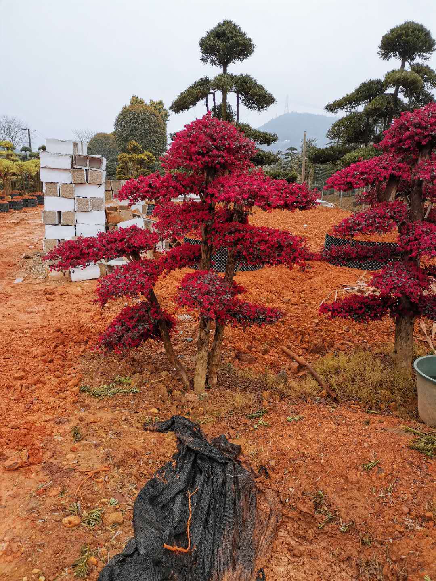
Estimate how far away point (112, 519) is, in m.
2.98
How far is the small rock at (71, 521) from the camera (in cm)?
288.3
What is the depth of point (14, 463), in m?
3.44
